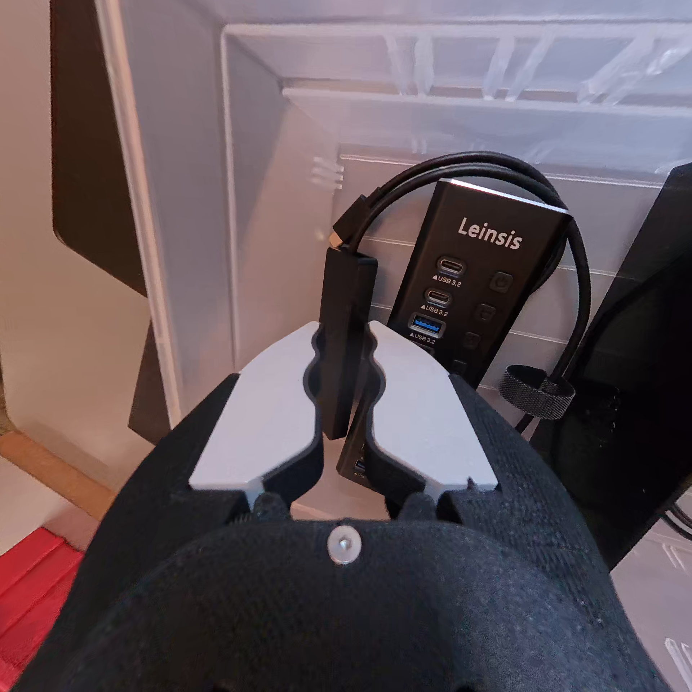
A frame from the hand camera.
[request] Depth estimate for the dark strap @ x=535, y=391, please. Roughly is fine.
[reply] 13 centimeters.
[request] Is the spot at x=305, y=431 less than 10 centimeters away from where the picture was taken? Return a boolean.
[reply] True
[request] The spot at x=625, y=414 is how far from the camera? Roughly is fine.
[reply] 10 centimeters.
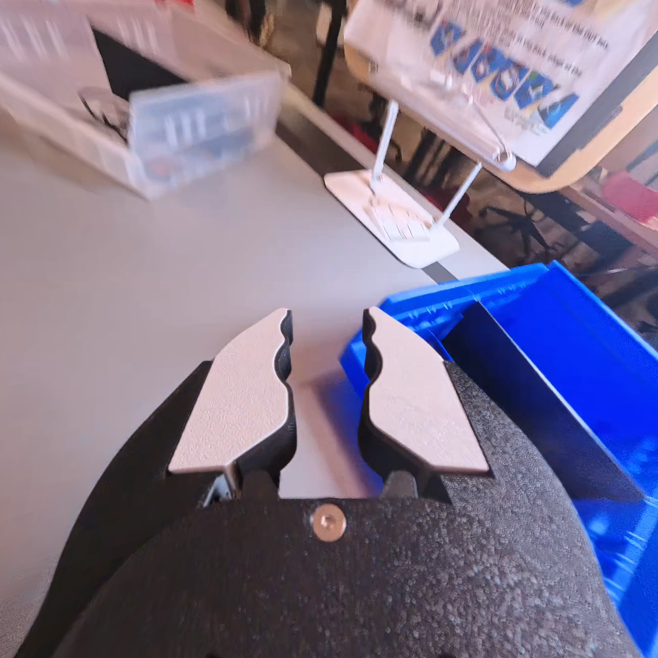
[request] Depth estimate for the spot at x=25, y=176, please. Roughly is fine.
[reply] 28 centimeters.
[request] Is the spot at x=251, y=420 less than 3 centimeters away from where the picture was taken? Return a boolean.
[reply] False
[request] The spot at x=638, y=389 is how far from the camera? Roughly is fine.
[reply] 29 centimeters.
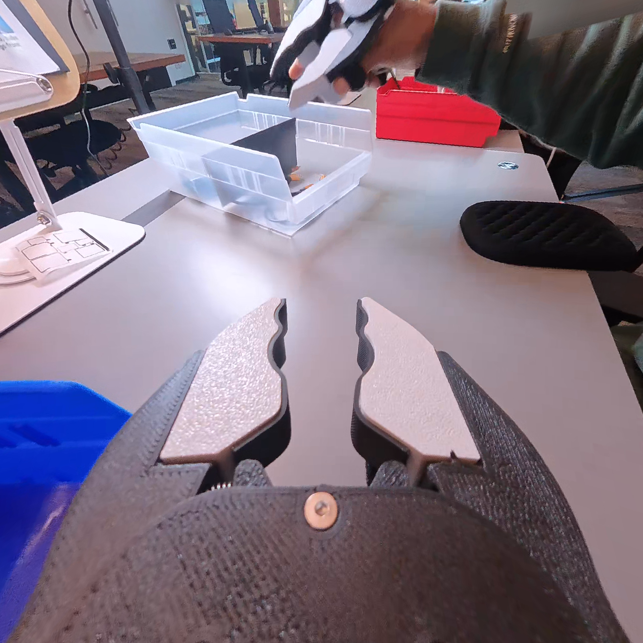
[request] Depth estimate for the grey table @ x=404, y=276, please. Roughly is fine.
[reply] 32 centimeters.
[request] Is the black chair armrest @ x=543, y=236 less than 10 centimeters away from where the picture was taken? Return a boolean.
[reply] False
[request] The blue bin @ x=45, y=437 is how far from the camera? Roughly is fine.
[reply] 14 centimeters.
